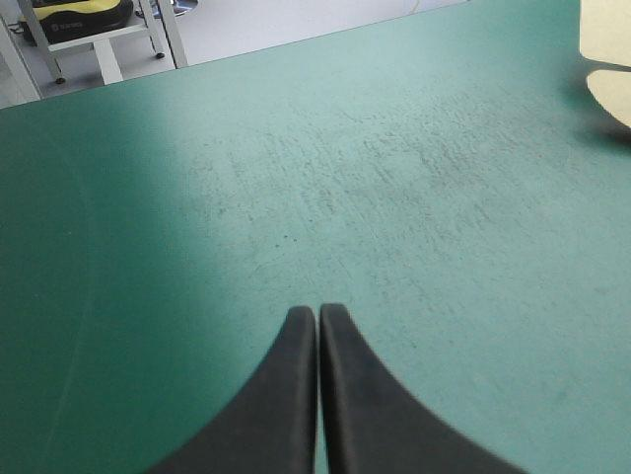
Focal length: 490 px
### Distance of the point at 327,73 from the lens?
69 cm

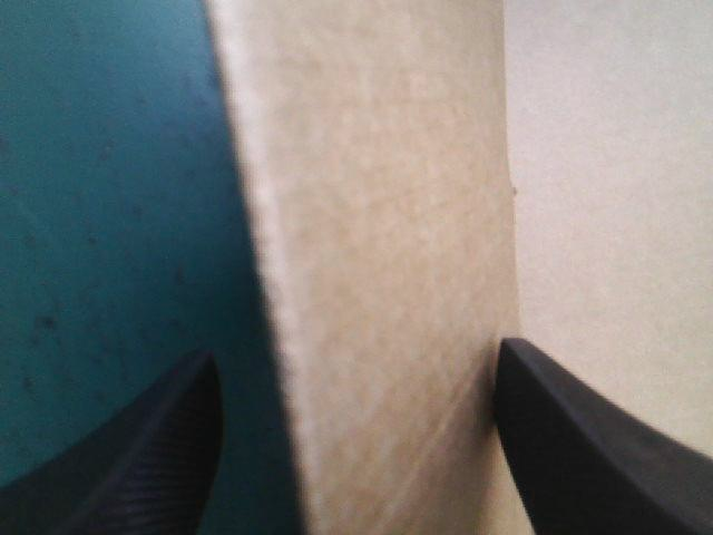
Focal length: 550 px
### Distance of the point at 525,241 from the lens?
17 cm

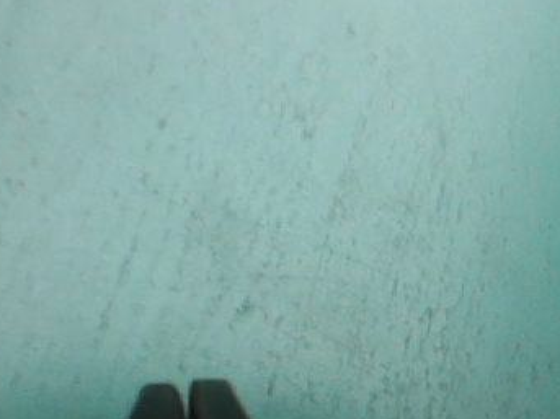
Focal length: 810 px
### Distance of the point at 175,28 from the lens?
30 cm

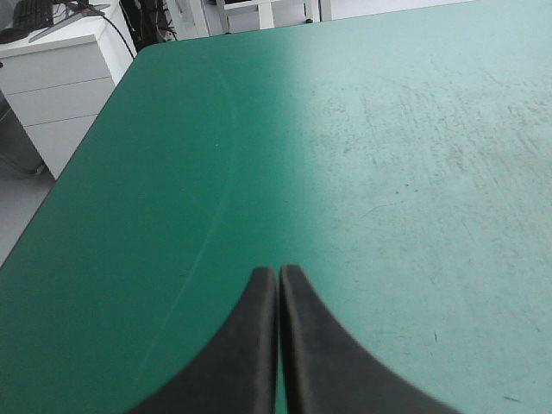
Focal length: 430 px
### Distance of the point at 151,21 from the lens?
218 cm

